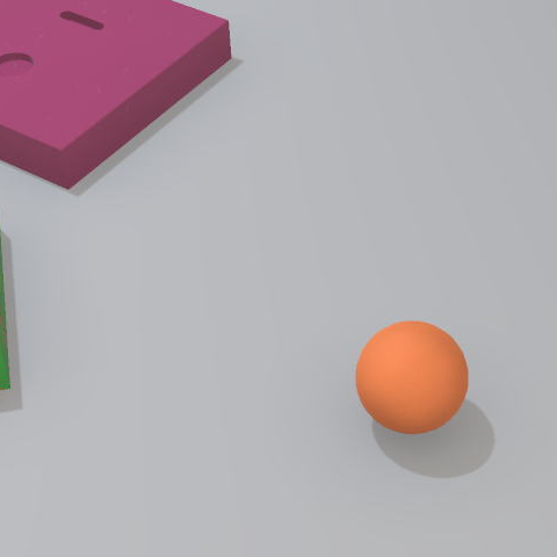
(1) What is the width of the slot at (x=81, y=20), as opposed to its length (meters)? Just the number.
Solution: 0.006
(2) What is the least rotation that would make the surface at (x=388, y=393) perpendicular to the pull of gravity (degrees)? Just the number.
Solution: 65
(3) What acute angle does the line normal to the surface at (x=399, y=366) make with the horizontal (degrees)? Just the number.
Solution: 55
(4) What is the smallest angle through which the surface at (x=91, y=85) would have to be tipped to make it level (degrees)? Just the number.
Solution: 0
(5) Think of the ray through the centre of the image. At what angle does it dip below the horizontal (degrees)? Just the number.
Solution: 42
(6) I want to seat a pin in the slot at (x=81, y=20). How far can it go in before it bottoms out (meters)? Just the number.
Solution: 0.005
